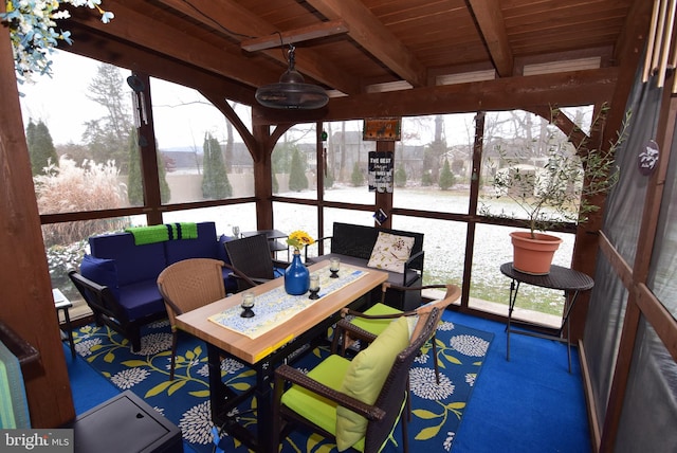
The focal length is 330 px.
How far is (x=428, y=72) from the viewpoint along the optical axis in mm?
3674

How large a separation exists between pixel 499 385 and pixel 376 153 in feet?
8.84

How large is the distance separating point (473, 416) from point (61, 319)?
3868 millimetres

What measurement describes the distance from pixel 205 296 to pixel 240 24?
7.04 ft

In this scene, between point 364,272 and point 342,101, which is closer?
point 364,272

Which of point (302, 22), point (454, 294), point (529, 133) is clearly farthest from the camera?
point (529, 133)

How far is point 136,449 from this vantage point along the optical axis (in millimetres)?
1318

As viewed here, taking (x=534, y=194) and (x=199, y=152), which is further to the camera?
(x=199, y=152)

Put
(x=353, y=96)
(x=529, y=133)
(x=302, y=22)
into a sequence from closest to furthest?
1. (x=302, y=22)
2. (x=529, y=133)
3. (x=353, y=96)

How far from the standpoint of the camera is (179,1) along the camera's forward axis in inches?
86.8

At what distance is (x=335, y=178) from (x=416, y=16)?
7.62ft

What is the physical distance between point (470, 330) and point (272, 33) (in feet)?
11.0

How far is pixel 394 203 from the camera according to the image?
413cm

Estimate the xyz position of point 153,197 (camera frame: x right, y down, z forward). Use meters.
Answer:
(-2.12, -0.33, 3.77)

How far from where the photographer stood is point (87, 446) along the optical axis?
133 cm

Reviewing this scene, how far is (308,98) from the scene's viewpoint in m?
2.14

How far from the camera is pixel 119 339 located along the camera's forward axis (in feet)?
10.2

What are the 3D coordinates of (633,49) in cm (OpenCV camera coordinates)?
(208, -125, 232)

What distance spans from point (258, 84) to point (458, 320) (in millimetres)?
3519

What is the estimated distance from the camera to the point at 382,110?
3869mm

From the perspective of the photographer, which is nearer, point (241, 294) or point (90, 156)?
point (241, 294)

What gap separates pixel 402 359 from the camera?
1.30 metres

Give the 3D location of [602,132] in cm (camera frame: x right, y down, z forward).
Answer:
(224, -79, 278)
